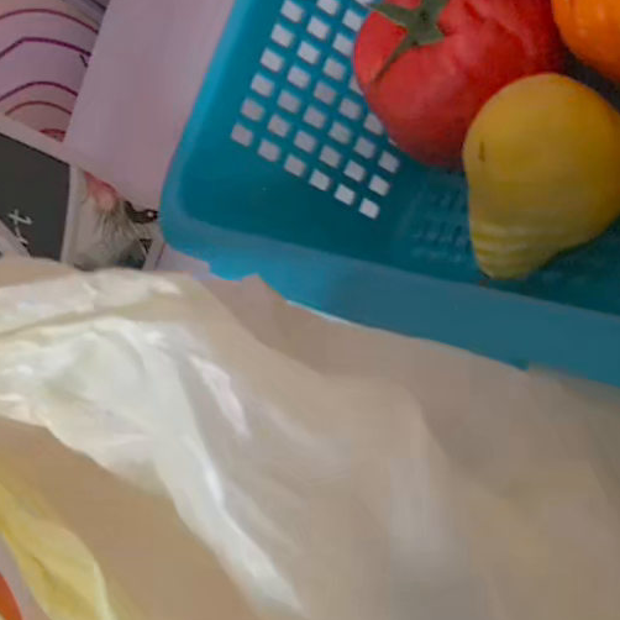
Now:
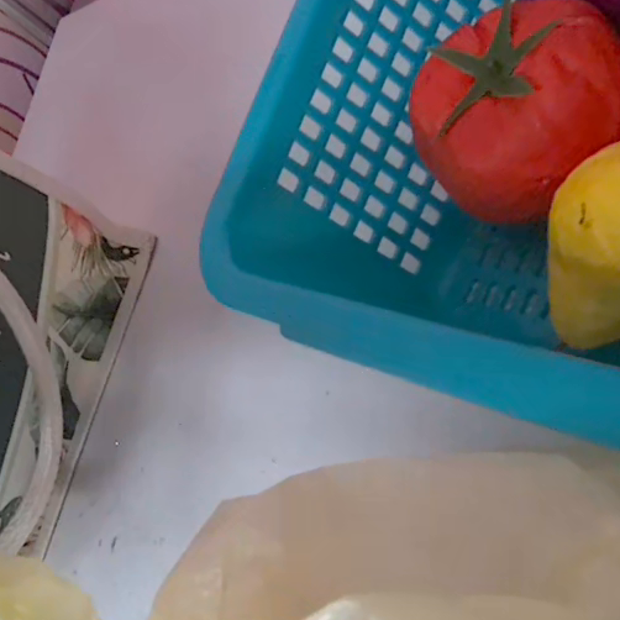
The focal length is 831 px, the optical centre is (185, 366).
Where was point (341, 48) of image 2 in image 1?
[289, 9]
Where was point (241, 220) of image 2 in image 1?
[195, 173]
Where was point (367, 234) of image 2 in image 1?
[323, 182]
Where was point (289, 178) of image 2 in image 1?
[242, 132]
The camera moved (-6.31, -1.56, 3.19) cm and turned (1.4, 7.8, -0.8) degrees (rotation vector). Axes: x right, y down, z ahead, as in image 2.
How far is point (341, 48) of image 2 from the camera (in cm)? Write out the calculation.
In image 1: (289, 9)
Lens distortion: small, but non-square pixels can throw off triangulation
Depth ≈ 32.6 cm
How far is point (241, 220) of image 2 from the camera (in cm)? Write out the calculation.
In image 1: (195, 173)
Lens distortion: small, but non-square pixels can throw off triangulation
Depth ≈ 31.5 cm
